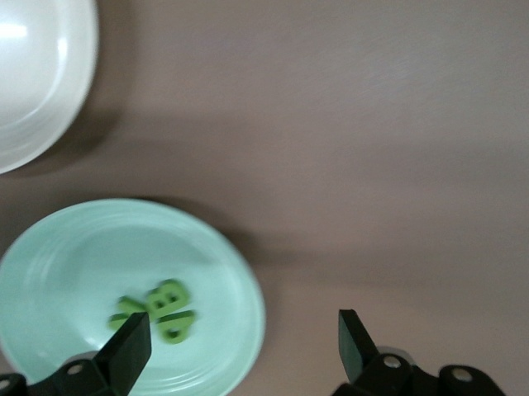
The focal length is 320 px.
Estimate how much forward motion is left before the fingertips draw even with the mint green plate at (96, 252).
That'd be 3.3 in.
